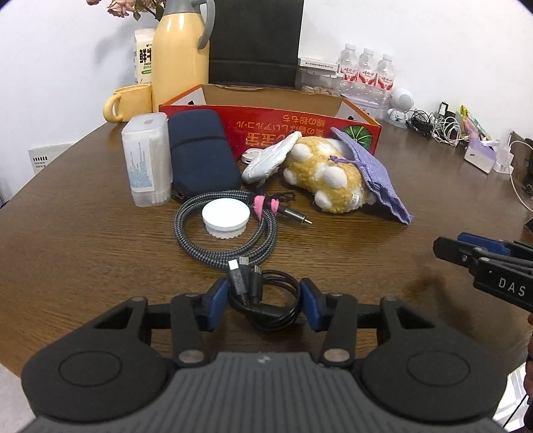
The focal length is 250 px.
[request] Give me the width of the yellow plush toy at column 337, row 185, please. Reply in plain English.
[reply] I'd estimate 9.7 cm.
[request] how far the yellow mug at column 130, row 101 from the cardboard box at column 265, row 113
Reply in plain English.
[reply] roughly 36.0 cm
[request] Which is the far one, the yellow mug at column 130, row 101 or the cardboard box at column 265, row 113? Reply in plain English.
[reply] Farther: the yellow mug
